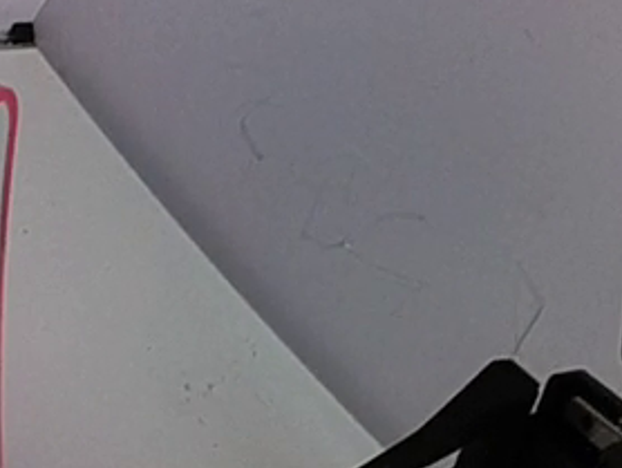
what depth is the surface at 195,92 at 0.794 meters from the camera.
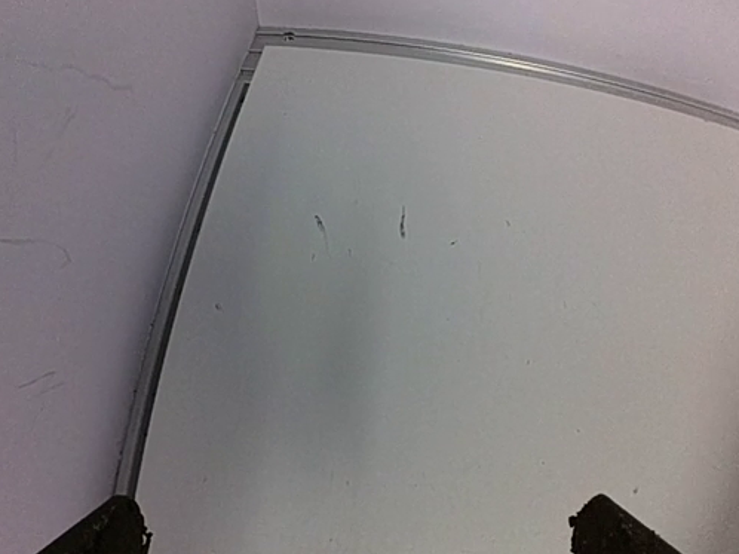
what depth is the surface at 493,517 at 0.296 meters from the camera.
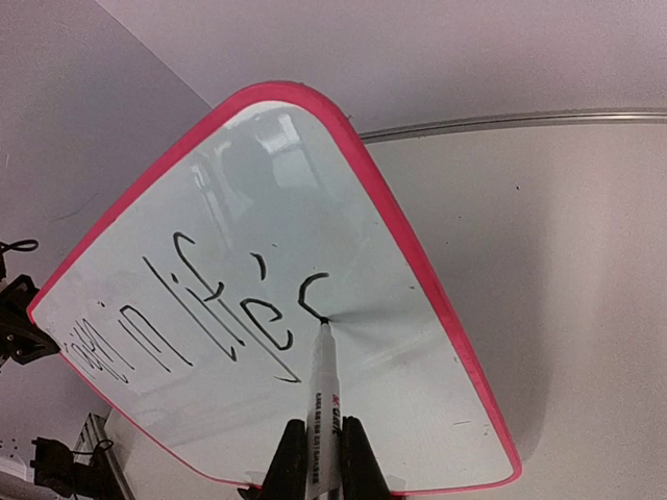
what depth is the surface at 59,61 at 0.521 meters from the camera.
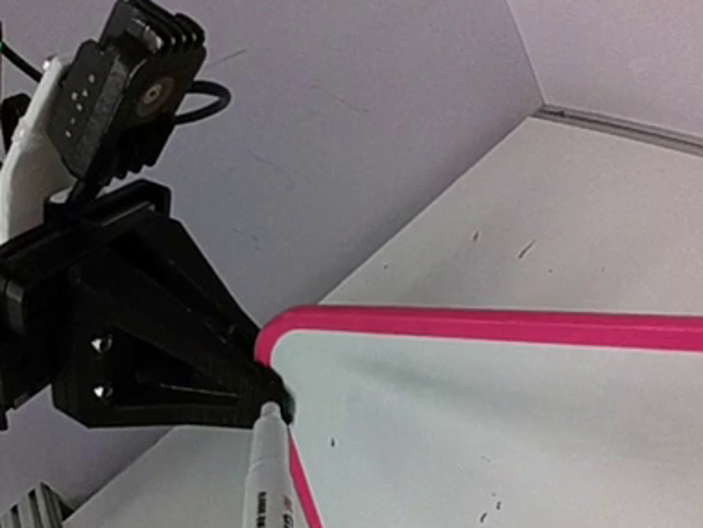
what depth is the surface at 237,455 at 0.546 meters from the camera.
